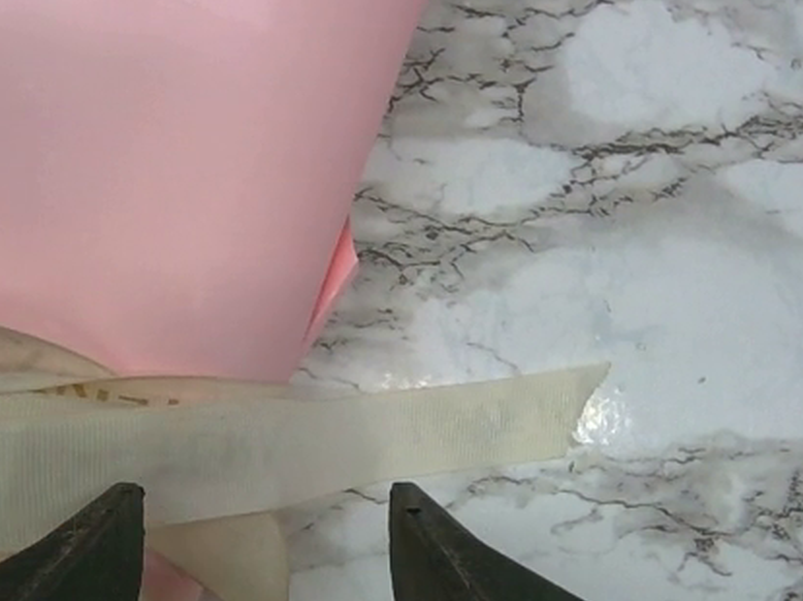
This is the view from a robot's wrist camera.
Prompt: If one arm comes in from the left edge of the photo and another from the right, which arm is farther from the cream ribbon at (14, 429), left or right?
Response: right

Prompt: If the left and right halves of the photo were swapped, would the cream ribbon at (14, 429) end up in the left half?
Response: no

